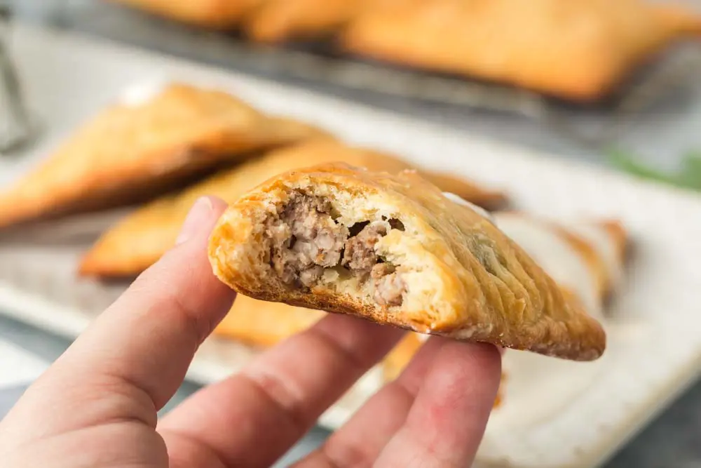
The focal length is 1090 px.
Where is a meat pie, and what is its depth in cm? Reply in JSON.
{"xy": [394, 262], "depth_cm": 20.4}
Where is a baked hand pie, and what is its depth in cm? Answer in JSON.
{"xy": [230, 186], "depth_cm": 34.7}
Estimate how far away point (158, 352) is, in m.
0.22
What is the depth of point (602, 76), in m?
0.47
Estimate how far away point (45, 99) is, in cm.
48.8
